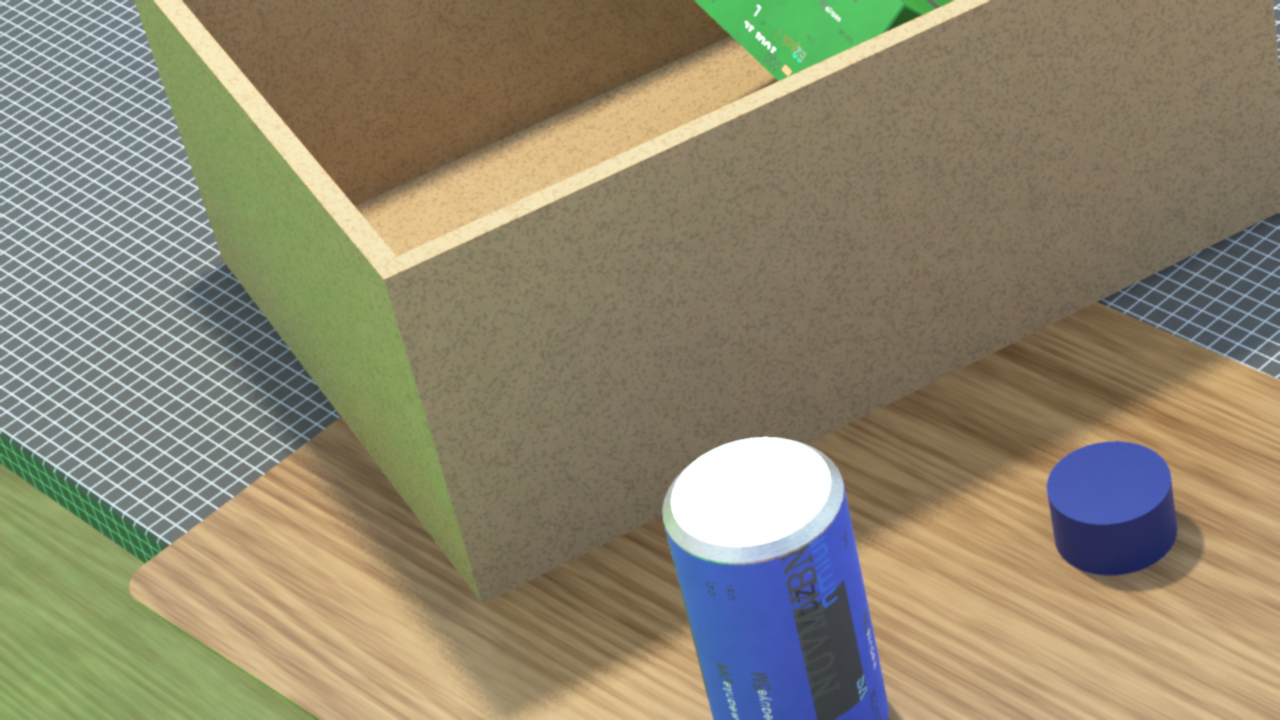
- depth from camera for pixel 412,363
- 1.27 metres
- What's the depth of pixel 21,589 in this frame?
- 2.48 metres
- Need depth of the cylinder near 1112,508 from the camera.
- 1.28 metres
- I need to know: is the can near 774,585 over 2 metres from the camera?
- no
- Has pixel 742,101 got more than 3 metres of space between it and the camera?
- no
